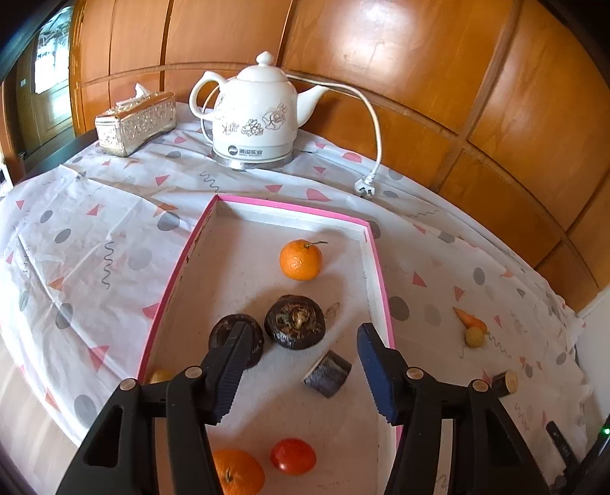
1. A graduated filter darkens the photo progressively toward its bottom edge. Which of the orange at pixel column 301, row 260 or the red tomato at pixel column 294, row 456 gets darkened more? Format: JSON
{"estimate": "the red tomato"}
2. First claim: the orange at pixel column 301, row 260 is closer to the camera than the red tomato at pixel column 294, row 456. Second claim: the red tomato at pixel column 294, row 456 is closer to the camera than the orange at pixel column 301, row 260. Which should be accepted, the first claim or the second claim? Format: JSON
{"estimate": "the second claim"}
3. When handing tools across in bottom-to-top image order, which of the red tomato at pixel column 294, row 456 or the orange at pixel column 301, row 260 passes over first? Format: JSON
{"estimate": "the red tomato"}
